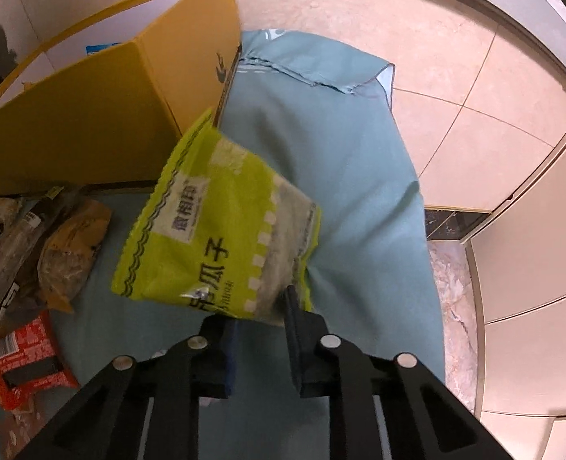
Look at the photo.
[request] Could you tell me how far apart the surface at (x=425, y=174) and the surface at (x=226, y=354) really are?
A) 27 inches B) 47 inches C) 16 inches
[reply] A
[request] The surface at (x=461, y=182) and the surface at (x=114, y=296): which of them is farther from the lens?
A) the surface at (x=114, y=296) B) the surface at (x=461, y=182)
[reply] B
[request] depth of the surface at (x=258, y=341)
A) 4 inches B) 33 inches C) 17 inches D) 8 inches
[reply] A
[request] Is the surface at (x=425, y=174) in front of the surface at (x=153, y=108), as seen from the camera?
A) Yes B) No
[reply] B
